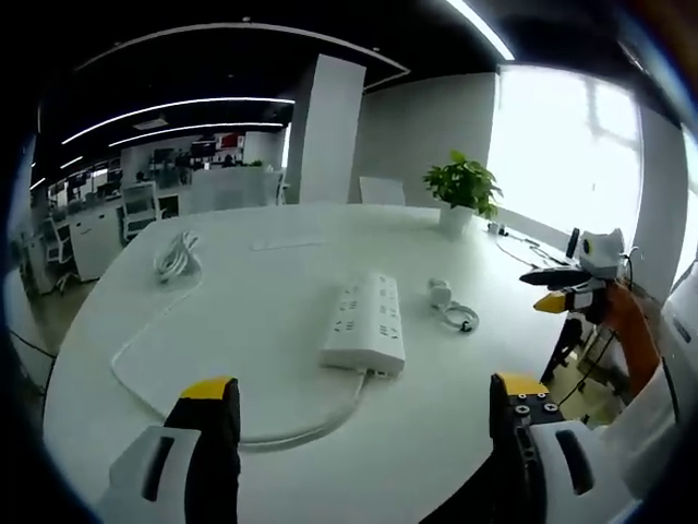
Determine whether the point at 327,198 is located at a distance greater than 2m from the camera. yes
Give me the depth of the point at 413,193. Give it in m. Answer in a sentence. The point at 413,193 appears at a camera distance of 2.833m.
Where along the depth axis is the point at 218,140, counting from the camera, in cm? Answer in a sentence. The distance between the lens and the point at 218,140 is 418.6cm.
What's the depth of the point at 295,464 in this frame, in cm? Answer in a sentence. From where the picture was taken, the point at 295,464 is about 13.3cm away.
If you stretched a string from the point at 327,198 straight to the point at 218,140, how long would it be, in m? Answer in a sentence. In the real scene, the point at 327,198 and the point at 218,140 are separated by 4.025m, point to point.
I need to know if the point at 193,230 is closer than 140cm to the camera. yes
